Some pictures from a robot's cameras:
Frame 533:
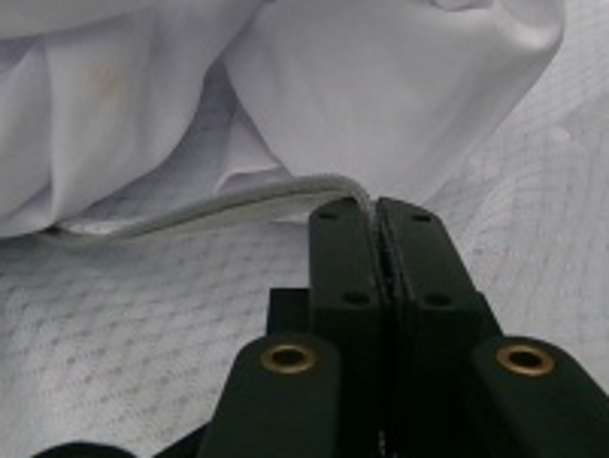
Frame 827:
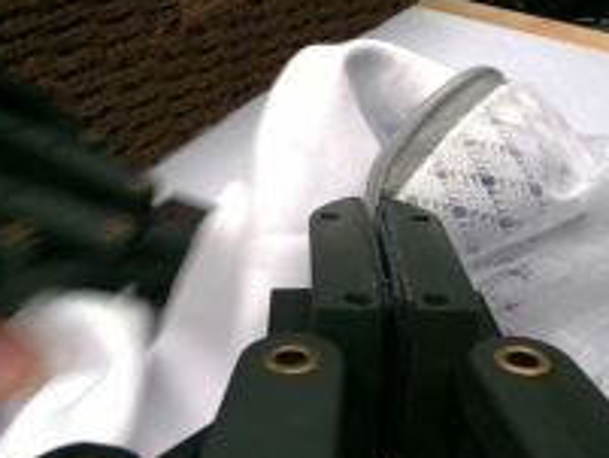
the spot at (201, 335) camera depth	157 millimetres.
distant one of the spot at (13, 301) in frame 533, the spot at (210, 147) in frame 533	The spot at (210, 147) in frame 533.
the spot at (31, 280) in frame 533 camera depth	179 millimetres.
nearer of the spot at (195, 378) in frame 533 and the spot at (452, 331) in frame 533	The spot at (452, 331) in frame 533.
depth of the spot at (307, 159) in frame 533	184 millimetres.
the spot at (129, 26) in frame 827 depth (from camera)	319 millimetres.
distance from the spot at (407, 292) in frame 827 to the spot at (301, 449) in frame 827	29 millimetres.
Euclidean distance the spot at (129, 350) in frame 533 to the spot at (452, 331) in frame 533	112 millimetres.
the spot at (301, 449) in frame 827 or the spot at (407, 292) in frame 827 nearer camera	The spot at (301, 449) in frame 827.
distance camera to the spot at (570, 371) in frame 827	69 millimetres.
